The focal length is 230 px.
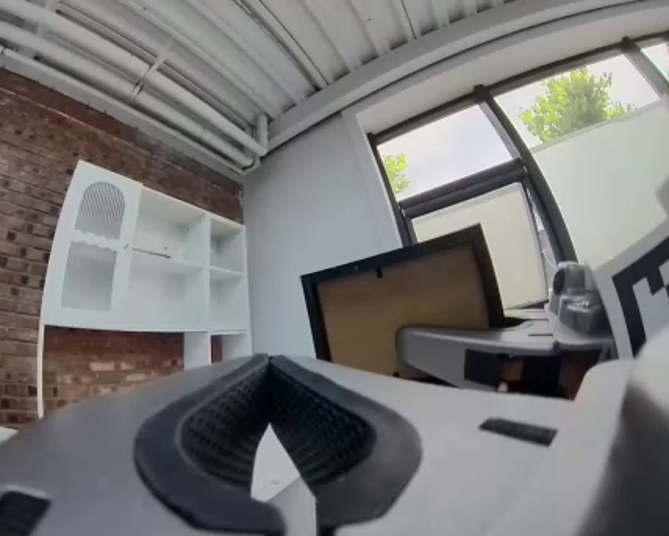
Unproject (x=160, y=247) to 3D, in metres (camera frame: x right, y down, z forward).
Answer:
(-0.956, -0.098, 1.071)

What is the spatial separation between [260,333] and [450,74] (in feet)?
8.004

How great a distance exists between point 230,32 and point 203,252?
144.7 centimetres

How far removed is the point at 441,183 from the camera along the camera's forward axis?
168.8 cm

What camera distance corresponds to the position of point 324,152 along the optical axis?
173.1 centimetres

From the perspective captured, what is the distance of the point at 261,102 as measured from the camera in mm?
1612

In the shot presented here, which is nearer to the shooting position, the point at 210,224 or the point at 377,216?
the point at 210,224

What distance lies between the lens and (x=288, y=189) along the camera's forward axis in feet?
5.966

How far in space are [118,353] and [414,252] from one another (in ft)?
4.383

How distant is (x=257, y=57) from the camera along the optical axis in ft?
3.966

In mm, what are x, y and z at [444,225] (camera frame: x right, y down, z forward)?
(800, -287, 1689)

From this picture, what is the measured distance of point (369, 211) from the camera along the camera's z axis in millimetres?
1514

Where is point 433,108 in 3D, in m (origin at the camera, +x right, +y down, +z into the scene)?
(0.898, -1.288, 1.740)

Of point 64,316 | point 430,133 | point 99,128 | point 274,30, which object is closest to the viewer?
point 64,316

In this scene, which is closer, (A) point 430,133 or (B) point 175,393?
(B) point 175,393

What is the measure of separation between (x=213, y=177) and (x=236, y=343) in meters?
1.360

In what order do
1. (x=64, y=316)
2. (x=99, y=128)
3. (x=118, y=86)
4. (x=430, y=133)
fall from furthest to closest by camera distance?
(x=430, y=133) > (x=99, y=128) > (x=118, y=86) > (x=64, y=316)

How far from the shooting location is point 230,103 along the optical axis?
1498mm

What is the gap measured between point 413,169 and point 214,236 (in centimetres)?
157.5

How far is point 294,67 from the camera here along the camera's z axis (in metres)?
1.419

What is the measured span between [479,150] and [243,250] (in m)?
1.847

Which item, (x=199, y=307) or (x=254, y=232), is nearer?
(x=199, y=307)

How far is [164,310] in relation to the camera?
1050 mm
